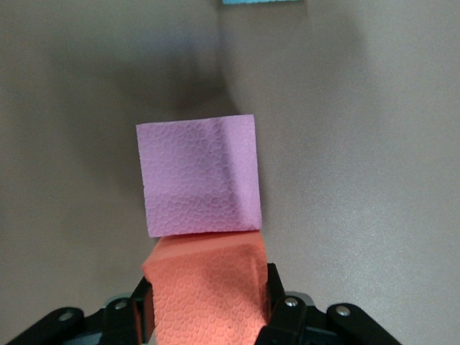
Query: Would a line sliding down from the top of the photo reach the pink block at pixel 200,177 before the orange block at pixel 206,278?
Result: yes
Query: If the image is revealed gradually from the bottom up, which of the orange block at pixel 206,278 or the pink block at pixel 200,177 appears last?
Result: the pink block
